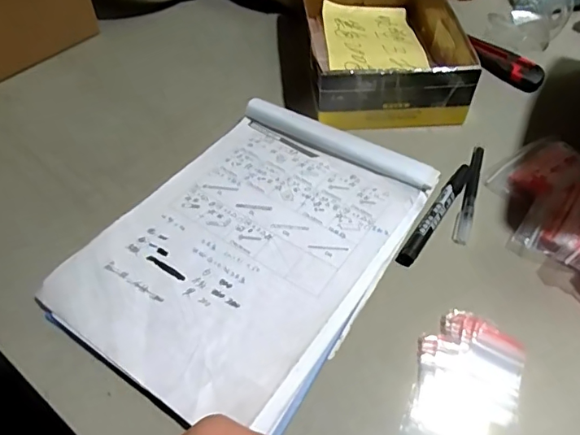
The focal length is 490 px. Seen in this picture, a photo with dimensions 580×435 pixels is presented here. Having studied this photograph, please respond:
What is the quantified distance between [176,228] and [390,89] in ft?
0.854

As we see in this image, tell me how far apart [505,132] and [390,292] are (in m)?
0.252

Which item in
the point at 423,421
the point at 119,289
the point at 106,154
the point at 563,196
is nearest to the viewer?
the point at 423,421

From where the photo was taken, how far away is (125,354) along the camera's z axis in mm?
372

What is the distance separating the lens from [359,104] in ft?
1.703

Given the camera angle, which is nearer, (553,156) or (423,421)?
(423,421)

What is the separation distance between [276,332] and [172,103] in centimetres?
35.7

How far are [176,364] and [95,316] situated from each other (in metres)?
0.079

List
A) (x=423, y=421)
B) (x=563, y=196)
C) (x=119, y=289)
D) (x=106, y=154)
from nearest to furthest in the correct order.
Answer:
(x=423, y=421) → (x=119, y=289) → (x=563, y=196) → (x=106, y=154)

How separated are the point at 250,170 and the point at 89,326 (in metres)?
0.206

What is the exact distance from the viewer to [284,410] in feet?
1.143

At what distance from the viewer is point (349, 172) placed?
0.490 metres

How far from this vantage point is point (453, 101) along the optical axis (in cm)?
52.4

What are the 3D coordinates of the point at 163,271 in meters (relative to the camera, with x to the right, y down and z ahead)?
(-0.107, 0.045, 0.418)

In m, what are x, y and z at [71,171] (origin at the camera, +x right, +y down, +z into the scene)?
(-0.233, -0.049, 0.523)

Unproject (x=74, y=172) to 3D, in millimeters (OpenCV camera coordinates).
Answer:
(-229, -48, 521)

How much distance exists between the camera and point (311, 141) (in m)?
0.516

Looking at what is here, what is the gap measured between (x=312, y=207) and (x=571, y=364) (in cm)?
24.6

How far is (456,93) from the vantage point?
51.7 cm

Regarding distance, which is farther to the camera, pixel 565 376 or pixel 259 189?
pixel 259 189

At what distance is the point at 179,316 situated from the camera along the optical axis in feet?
1.292

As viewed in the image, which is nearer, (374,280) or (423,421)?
(423,421)

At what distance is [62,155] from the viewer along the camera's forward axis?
0.535m
